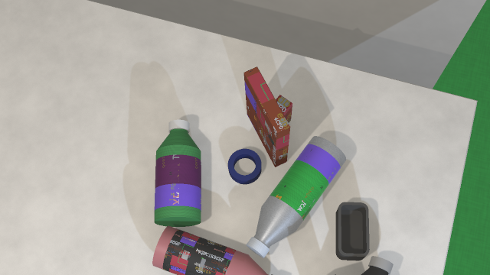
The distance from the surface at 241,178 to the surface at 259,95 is 14.7 cm.
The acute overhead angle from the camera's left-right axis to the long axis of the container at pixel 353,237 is 87°.
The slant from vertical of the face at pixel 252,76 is 89°.
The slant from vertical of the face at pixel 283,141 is 0°.
